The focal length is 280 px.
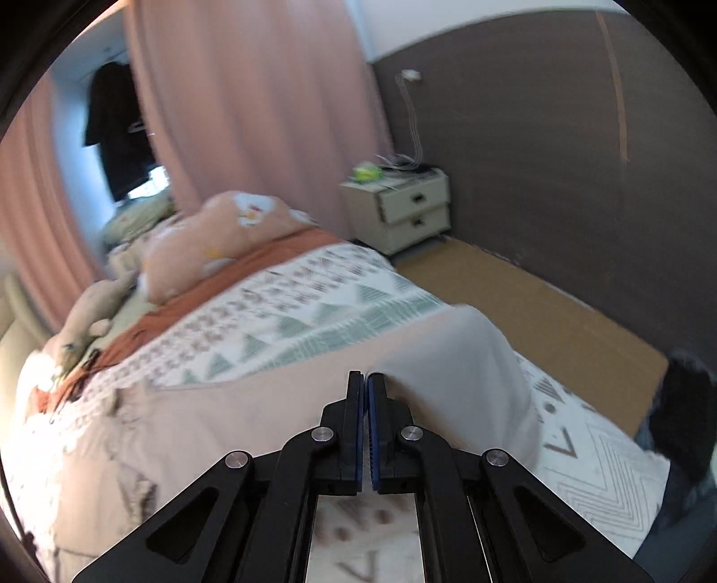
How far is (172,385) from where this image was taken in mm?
448

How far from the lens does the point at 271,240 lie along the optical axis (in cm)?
83.3

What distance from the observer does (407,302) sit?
0.47 meters

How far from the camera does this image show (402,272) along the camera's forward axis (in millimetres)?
1325

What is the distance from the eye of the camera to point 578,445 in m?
0.21

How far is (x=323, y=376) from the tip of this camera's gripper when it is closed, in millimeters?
269

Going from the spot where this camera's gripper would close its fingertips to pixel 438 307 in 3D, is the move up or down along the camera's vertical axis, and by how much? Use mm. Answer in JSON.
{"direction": "up", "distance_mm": 39}

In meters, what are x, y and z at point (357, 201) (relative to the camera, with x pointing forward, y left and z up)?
(1.312, 0.030, 0.540)

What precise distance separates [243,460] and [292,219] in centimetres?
88.9

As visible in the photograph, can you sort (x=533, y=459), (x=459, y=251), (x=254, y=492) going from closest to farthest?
(x=254, y=492), (x=533, y=459), (x=459, y=251)

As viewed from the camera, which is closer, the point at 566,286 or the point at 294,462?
the point at 294,462

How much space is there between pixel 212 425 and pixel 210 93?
56.20 inches

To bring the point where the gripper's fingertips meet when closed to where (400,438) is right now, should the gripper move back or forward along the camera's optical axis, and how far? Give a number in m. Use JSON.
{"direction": "back", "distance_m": 0.051}

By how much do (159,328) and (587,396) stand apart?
130.1 centimetres

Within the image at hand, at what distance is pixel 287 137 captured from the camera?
3.811 ft

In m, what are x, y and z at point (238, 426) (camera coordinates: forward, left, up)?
(0.350, 0.183, -0.171)

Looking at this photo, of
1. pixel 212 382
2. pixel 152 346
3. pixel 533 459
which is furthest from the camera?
pixel 152 346

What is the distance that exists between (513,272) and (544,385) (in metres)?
1.00

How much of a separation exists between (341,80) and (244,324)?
139.8 centimetres

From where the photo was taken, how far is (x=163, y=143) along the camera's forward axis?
883 millimetres

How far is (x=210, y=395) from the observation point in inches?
16.04

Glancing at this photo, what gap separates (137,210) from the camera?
3.728 feet

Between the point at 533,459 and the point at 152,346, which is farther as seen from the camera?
the point at 152,346

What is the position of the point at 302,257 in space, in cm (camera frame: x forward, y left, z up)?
(69.8, 15.9, 13.5)

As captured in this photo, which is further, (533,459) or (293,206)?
(293,206)

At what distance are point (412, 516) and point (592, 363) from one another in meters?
0.87

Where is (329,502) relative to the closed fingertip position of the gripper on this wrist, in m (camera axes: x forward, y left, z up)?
(0.109, 0.037, -0.166)
